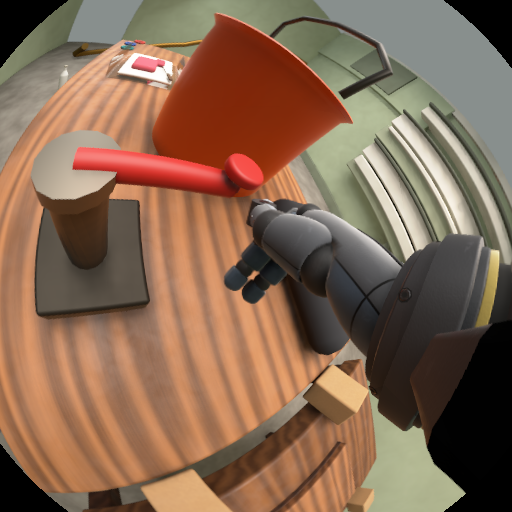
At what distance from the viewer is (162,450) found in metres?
0.14

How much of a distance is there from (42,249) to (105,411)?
0.676 feet

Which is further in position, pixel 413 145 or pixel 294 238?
pixel 413 145

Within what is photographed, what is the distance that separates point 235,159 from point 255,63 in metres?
0.18

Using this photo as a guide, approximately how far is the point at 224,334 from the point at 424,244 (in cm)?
273.9

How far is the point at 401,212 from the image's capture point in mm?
2023

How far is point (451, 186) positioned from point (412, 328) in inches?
114.91

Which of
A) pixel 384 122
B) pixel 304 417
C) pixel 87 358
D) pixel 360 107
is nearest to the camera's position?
pixel 87 358

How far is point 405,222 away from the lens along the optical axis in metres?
2.00

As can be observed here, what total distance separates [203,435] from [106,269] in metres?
0.26

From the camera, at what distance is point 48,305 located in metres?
0.11

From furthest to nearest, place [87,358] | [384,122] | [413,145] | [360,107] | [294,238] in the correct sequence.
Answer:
[360,107]
[384,122]
[413,145]
[87,358]
[294,238]

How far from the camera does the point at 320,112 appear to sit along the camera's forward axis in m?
0.23

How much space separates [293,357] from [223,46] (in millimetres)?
565

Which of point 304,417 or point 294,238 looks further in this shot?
point 304,417

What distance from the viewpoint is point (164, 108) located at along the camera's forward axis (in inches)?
10.66

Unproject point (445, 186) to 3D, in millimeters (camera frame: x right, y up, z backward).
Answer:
(2398, 879, -1446)

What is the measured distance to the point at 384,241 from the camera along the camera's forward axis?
8.236 ft

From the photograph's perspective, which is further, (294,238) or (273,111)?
(273,111)

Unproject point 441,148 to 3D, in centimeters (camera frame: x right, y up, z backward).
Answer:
(281.1, 162.9, -156.8)

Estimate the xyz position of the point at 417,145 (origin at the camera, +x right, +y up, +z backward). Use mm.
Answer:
(2189, 1498, -1617)

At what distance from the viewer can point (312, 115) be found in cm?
23.7

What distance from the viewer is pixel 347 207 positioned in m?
2.93
